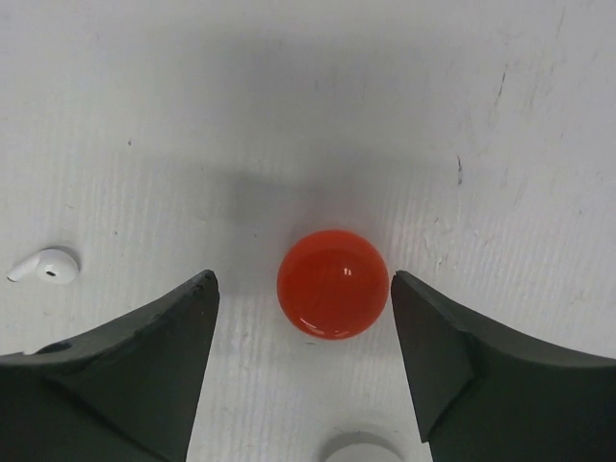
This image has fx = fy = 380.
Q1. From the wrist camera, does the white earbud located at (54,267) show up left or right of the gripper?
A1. left

